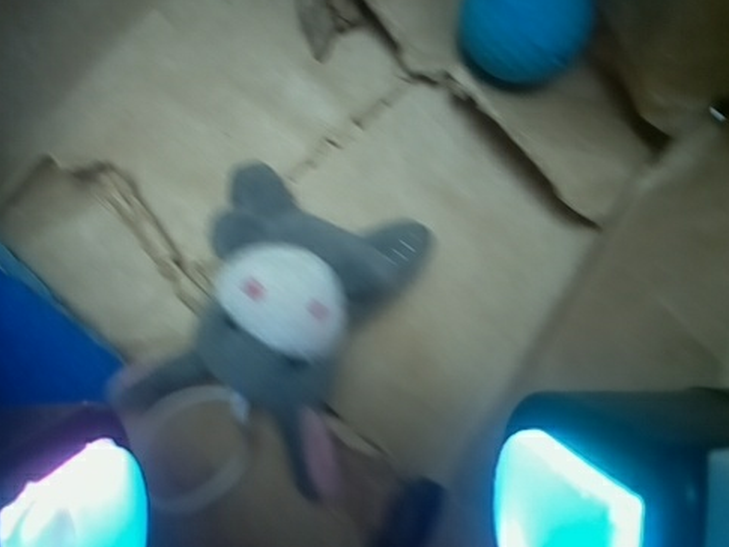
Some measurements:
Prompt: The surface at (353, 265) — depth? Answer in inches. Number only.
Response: 4.9

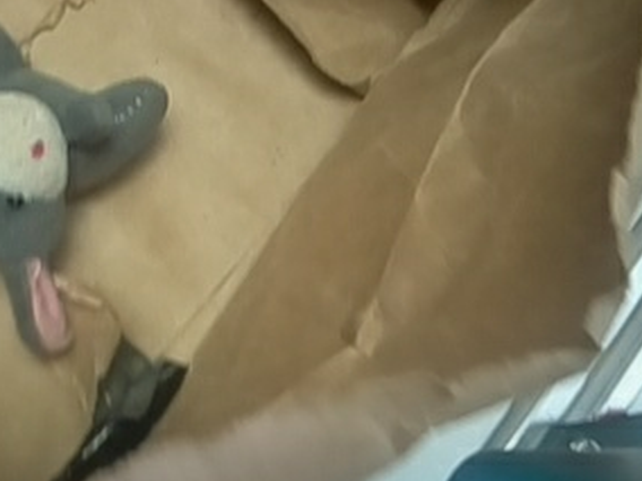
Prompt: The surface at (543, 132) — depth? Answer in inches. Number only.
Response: 5.8

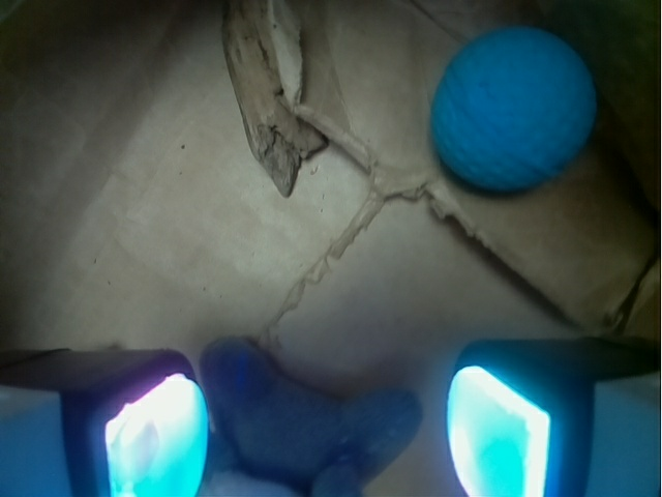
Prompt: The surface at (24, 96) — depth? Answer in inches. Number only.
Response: 3.5

